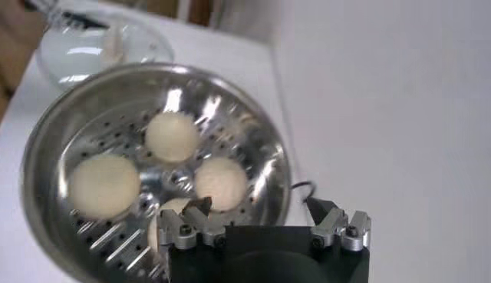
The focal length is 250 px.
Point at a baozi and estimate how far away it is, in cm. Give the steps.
Position in the image: (173, 137)
Opposite edges: (145, 137), (200, 137)
Span in the image = 200 - 145 = 55 px
Actual span ≈ 7.6 cm
Depth = focal length · actual span / span in the image = 250 · 7.6 / 55 = 34.5 cm
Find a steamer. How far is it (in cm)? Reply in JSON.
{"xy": [51, 141], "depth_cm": 28.3}
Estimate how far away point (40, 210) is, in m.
0.237
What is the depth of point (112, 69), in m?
0.323
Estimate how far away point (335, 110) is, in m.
0.518
